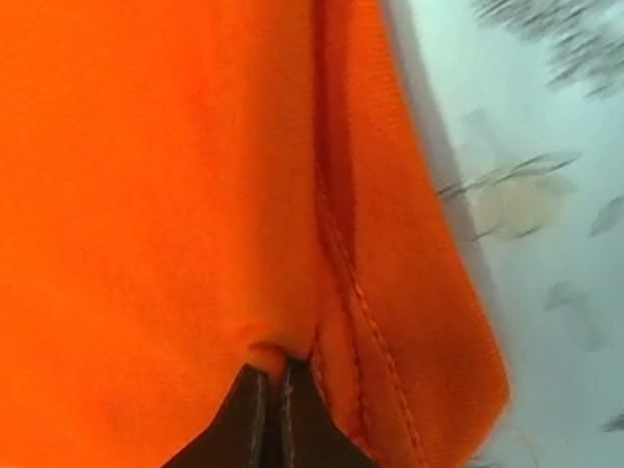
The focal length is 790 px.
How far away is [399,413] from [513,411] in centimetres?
2.0

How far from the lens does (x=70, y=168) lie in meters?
0.16

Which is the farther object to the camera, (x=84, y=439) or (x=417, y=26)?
(x=84, y=439)

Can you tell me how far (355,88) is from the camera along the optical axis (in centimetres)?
12.9

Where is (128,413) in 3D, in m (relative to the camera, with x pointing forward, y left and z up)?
(0.175, 0.042, -0.041)

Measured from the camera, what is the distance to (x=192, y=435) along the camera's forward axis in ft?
0.55

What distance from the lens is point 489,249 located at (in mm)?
130

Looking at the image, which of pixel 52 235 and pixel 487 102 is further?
pixel 52 235

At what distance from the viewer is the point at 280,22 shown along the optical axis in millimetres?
128

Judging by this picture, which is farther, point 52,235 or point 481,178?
point 52,235

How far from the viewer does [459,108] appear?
0.415 ft

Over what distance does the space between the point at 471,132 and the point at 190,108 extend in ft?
0.17

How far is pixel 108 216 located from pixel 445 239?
0.07m

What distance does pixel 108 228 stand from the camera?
162 mm

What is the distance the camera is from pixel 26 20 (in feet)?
0.51

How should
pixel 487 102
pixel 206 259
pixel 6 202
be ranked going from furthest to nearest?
pixel 6 202, pixel 206 259, pixel 487 102

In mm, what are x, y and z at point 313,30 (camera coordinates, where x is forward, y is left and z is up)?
(130, 0, 33)

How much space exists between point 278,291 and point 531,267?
43 millimetres

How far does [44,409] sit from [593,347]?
0.13 m

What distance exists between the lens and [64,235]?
0.554 ft

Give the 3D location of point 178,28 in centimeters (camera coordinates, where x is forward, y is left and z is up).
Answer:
(14.0, 2.4, 3.6)

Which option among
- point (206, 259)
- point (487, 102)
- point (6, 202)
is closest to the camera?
point (487, 102)

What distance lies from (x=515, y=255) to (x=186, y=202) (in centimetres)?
6.2
